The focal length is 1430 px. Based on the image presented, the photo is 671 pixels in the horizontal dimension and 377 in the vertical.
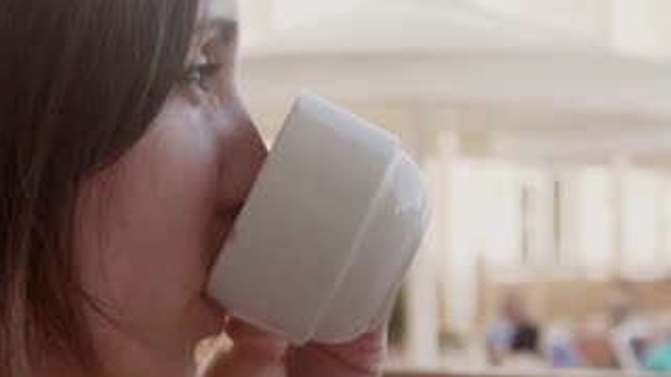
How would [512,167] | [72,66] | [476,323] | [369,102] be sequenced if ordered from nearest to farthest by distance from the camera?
[72,66] < [369,102] < [476,323] < [512,167]

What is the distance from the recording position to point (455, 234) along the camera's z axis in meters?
12.0

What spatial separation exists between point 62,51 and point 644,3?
15.3m

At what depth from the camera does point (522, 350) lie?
282 inches

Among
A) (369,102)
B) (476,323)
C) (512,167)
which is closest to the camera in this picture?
(369,102)

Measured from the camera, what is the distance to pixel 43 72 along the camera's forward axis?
0.69 m

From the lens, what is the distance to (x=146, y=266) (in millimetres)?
753

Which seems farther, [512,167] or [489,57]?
[512,167]

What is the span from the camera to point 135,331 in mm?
755

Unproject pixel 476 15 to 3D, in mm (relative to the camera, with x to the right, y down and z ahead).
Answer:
(563, -692, 5838)

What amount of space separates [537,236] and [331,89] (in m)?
9.26

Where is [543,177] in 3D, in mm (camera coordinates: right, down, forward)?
(2001, -99, 14040)

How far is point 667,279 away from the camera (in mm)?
11731

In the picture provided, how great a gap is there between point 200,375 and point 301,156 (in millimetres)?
340

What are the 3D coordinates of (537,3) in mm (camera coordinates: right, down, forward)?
(1897, -1745, 13771)

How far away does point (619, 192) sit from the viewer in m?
11.8

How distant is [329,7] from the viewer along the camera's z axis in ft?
37.0

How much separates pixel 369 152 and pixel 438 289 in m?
10.0

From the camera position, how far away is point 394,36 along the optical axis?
5.15 metres

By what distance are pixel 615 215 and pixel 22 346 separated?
12937 mm

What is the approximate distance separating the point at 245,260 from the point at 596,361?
6.81 m

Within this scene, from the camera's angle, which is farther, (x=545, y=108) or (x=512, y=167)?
(x=512, y=167)
